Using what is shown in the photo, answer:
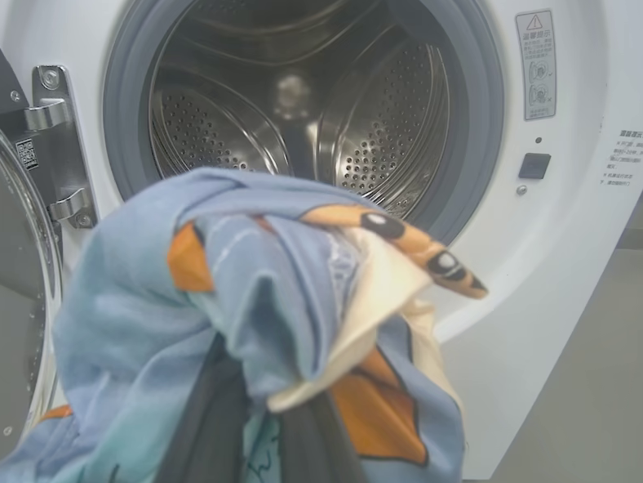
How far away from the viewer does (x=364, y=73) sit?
59.4cm

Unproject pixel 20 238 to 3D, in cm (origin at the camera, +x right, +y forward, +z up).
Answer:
(-15.1, 18.4, 0.1)

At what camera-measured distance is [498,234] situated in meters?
0.391

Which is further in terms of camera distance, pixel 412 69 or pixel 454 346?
pixel 412 69

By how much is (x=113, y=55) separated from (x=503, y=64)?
0.292m

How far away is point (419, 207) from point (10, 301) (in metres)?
0.344

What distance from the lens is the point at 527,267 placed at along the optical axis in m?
0.396

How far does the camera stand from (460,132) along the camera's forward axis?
0.352m

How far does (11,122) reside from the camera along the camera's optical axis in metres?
0.242

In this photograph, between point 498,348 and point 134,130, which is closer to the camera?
point 134,130

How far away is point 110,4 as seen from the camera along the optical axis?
259mm

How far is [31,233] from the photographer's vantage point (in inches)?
7.00

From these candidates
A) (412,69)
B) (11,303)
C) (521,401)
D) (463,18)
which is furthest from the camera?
(412,69)

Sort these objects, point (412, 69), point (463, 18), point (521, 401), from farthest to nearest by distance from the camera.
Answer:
point (412, 69) > point (521, 401) > point (463, 18)

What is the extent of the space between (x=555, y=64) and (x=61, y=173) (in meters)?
0.395

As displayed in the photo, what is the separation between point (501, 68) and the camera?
31.8 centimetres

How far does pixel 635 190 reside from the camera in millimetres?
361

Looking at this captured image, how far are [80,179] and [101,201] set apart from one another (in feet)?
0.086

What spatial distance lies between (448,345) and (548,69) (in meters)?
0.264

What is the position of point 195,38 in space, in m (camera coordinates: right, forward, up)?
(-0.171, 0.523, 0.277)

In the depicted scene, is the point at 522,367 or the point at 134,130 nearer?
the point at 134,130

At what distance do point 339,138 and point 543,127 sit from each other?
34.5 cm

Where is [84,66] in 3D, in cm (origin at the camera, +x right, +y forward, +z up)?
(-17.7, 27.7, 13.1)
